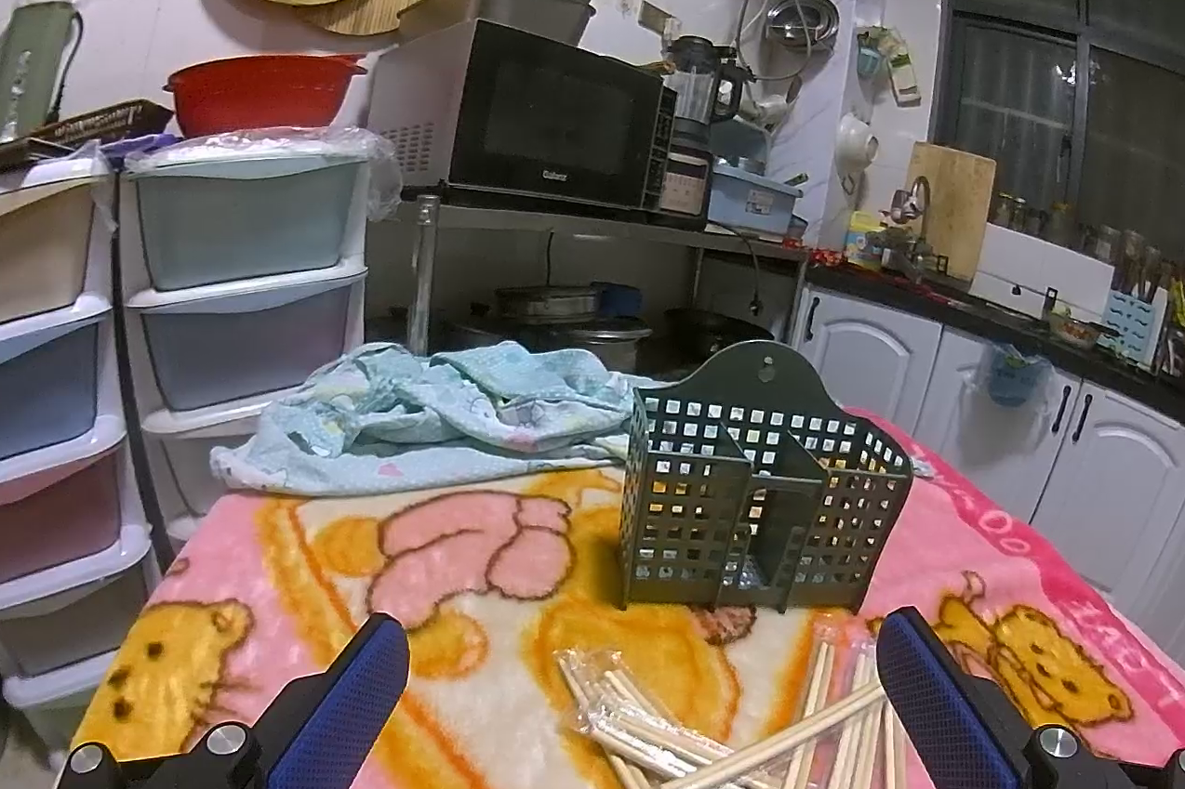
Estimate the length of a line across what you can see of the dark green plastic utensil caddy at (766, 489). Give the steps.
Physical span ≈ 17.6 cm
Opposite edges: (763, 605), (771, 342)
Span in the image = √((771 - 763)² + (605 - 342)²) = 263 px
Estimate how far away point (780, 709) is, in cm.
28.8
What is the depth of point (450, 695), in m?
0.265
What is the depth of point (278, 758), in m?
0.062
